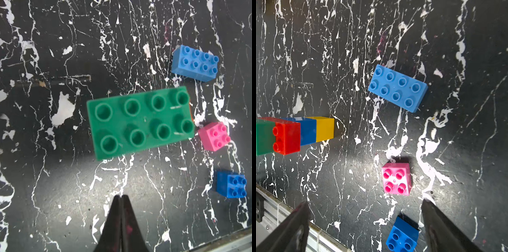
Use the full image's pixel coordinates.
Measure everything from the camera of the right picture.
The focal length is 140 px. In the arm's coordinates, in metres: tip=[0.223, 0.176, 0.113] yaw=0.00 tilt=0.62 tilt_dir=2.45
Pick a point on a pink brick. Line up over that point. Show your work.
Pink brick: pixel (396, 179)
Where the gripper would land: (402, 168)
Gap right in the picture ≈ -0.006 m
Gap up in the picture ≈ -0.014 m
Picture right, in the arm's axes = (cos(yaw), sin(yaw)) = (cos(0.00), sin(0.00)) = (1.000, 0.000)
Picture up, in the arm's axes = (-sin(yaw), cos(yaw)) = (0.000, 1.000)
Move = gap right × picture right + gap up × picture up = -0.006 × (1.000, 0.000) + (-0.014) × (0.000, 1.000) = (-0.006, -0.014) m
New position = tip + move = (0.223, 0.176) + (-0.006, -0.014) = (0.217, 0.162) m
Length of the move = √((-0.006)² + (-0.014)²) = 0.015 m
Lined up already (within 0.02 m)? 0.015 < 0.02, so yes
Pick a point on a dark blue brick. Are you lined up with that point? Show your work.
Dark blue brick: pixel (402, 235)
Where the gripper would land: (402, 168)
Gap right in the picture ≈ 0.003 m
Gap up in the picture ≈ -0.081 m
Picture right, in the arm's axes = (cos(yaw), sin(yaw)) = (cos(0.00), sin(0.00)) = (1.000, 0.000)
Picture up, in the arm's axes = (-sin(yaw), cos(yaw)) = (0.000, 1.000)
Move = gap right × picture right + gap up × picture up = 0.003 × (1.000, 0.000) + (-0.081) × (0.000, 1.000) = (0.003, -0.081) m
New position = tip + move = (0.223, 0.176) + (0.003, -0.081) = (0.226, 0.095) m
Length of the move = √(0.003² + (-0.081)²) = 0.081 m
Lined up (within 0.02 m)? 0.081 ≥ 0.02, so no
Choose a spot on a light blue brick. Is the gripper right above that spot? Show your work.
Light blue brick: pixel (398, 88)
Where the gripper would land: (402, 168)
Gap right in the picture ≈ -0.005 m
Gap up in the picture ≈ 0.086 m
Picture right, in the arm's axes = (cos(yaw), sin(yaw)) = (cos(0.00), sin(0.00)) = (1.000, 0.000)
Picture up, in the arm's axes = (-sin(yaw), cos(yaw)) = (0.000, 1.000)
Move = gap right × picture right + gap up × picture up = -0.005 × (1.000, 0.000) + 0.086 × (0.000, 1.000) = (-0.005, 0.086) m
New position = tip + move = (0.223, 0.176) + (-0.005, 0.086) = (0.218, 0.262) m
Length of the move = √((-0.005)² + 0.086²) = 0.086 m
Lined up (within 0.02 m)? 0.086 ≥ 0.02, so no
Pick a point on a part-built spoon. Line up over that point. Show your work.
Part-built spoon: pixel (278, 135)
Where the gripper would land: (402, 168)
Gap right in the picture ≈ -0.111 m
Gap up in the picture ≈ 0.038 m
Picture right, in the arm's axes = (cos(yaw), sin(yaw)) = (cos(0.00), sin(0.00)) = (1.000, 0.000)
Picture up, in the arm's axes = (-sin(yaw), cos(yaw)) = (0.000, 1.000)
Move = gap right × picture right + gap up × picture up = -0.111 × (1.000, 0.000) + 0.038 × (0.000, 1.000) = (-0.111, 0.038) m
New position = tip + move = (0.223, 0.176) + (-0.111, 0.038) = (0.112, 0.214) m
Length of the move = √((-0.111)² + 0.038²) = 0.117 m
Lined up already (within 0.02 m)? 0.117 ≥ 0.02, so no
